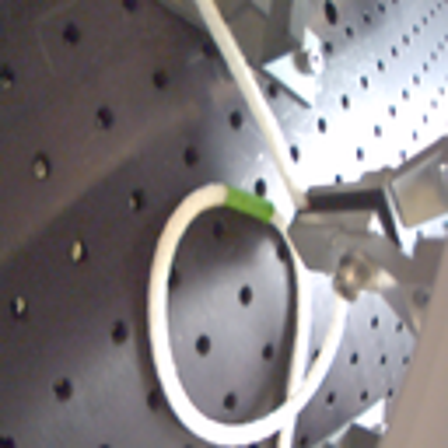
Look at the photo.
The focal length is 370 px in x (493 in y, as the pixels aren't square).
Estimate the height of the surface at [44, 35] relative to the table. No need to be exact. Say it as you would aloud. Zero millimetres
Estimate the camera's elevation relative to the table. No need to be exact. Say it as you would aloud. One hundred eighteen millimetres
